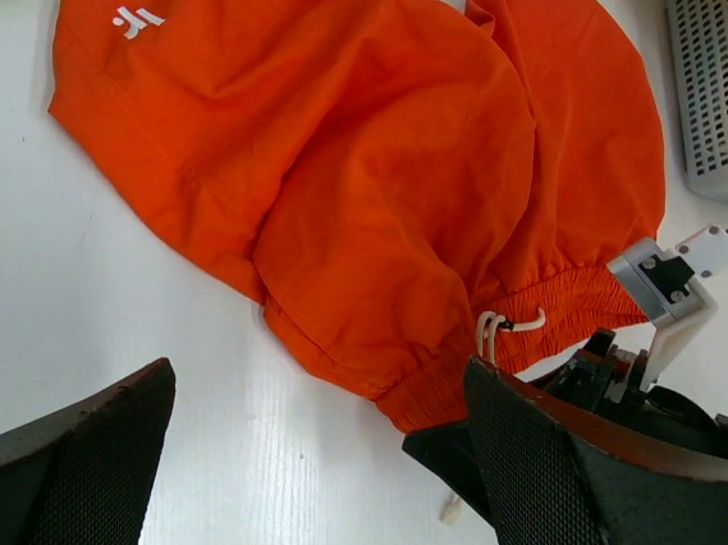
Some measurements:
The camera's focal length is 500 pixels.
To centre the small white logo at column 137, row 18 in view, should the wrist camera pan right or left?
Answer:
left
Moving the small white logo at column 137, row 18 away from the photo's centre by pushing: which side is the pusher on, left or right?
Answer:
right
